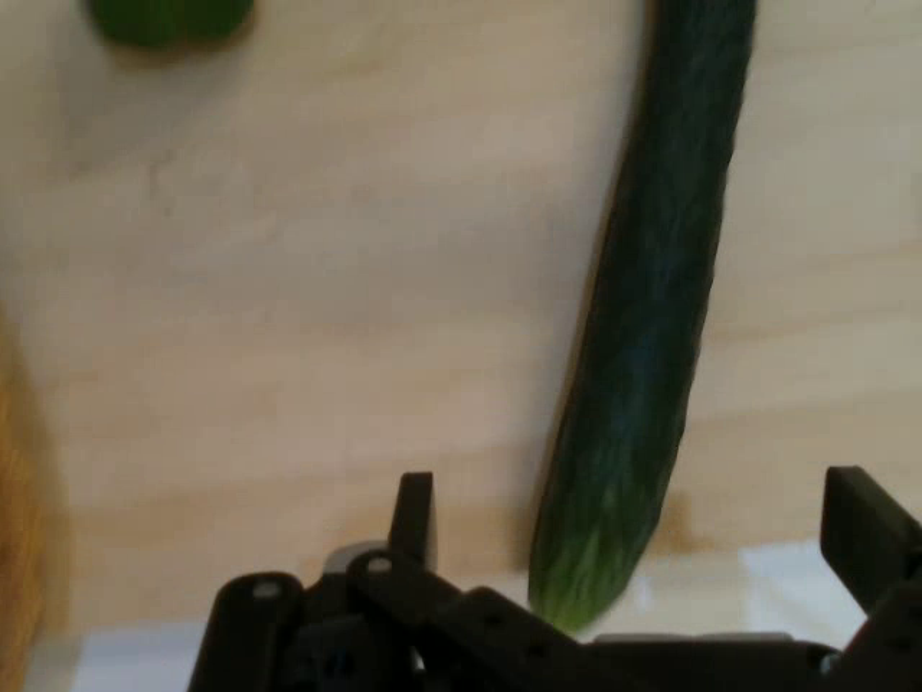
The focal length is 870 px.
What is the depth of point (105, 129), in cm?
33.6
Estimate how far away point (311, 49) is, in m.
0.331
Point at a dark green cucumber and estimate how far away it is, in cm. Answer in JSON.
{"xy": [623, 424], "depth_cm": 27.6}
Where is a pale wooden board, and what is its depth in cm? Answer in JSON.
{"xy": [296, 253], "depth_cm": 32.1}
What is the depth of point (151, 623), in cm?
30.7
